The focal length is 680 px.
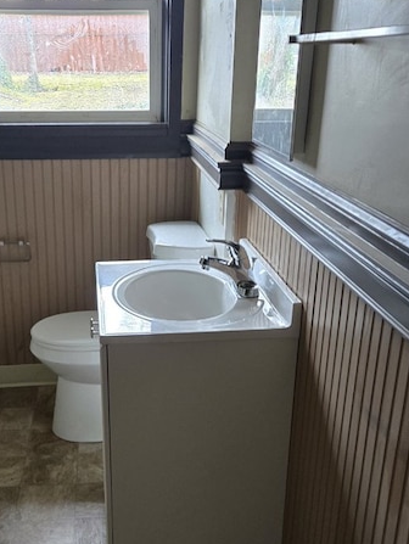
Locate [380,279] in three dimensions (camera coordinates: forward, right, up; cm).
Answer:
(117, 29, -2)

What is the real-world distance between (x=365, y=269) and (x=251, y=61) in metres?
1.15

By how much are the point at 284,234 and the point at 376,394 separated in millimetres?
705

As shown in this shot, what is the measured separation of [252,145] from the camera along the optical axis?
7.21 ft

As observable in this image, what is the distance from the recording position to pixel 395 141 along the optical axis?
124 centimetres

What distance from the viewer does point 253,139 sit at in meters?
2.19

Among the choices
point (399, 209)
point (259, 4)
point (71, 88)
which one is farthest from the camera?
point (71, 88)

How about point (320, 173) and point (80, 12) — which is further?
point (80, 12)

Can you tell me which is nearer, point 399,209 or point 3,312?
point 399,209

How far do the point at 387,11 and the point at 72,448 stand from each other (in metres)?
2.00

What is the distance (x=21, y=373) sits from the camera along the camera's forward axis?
3210 millimetres

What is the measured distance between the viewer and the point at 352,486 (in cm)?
136

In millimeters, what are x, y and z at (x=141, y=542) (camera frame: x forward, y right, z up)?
(1799, -171, -745)

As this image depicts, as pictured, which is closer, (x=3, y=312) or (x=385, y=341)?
(x=385, y=341)

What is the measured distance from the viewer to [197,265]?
2213 millimetres

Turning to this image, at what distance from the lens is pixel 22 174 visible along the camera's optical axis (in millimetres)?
3017

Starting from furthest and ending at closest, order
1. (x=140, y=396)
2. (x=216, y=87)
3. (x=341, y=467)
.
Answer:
(x=216, y=87), (x=140, y=396), (x=341, y=467)

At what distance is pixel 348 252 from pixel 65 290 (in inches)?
82.3

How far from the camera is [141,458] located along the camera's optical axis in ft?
5.70

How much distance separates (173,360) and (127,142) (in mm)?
1631

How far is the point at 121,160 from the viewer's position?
3104mm

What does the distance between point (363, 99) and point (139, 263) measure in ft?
3.50

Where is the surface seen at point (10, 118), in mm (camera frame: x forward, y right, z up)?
(3002, -842, 656)
